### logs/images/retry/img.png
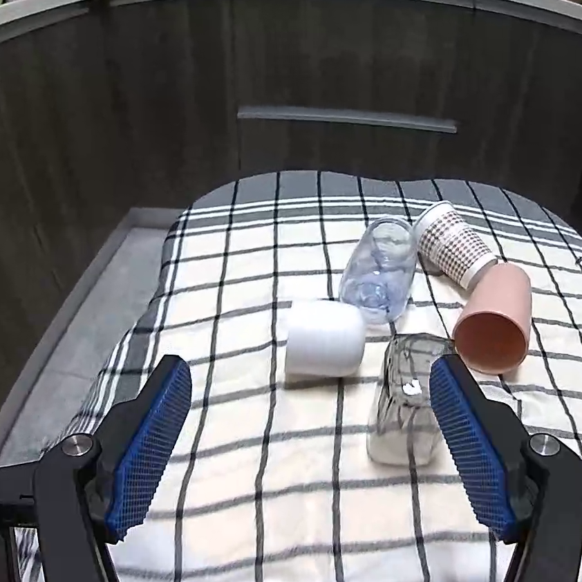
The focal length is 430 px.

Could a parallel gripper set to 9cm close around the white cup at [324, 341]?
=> Yes
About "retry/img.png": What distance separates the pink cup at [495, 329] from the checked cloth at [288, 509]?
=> Around 24.6cm
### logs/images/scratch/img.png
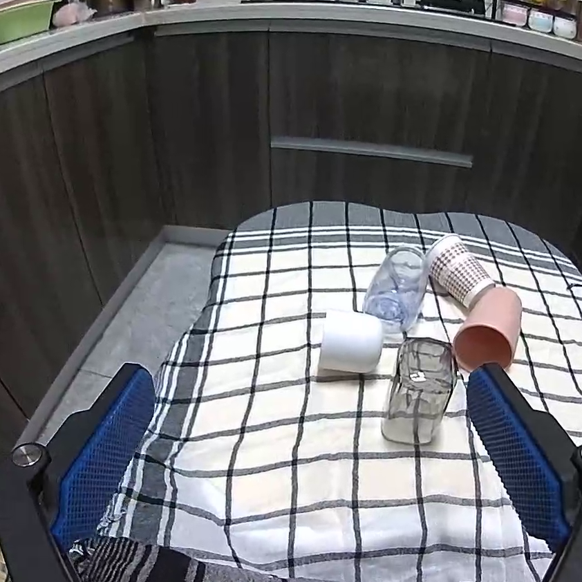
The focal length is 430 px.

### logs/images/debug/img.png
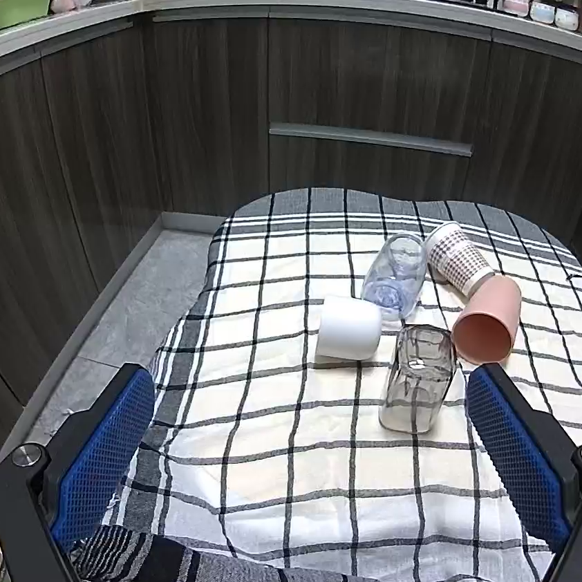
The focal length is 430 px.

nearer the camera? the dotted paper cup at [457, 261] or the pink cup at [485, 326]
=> The pink cup
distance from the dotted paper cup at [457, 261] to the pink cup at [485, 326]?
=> Around 11.0cm
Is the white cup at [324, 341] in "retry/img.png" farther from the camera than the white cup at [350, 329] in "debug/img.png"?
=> No
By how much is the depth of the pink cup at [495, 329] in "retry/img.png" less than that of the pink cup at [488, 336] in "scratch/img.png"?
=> 8.3cm
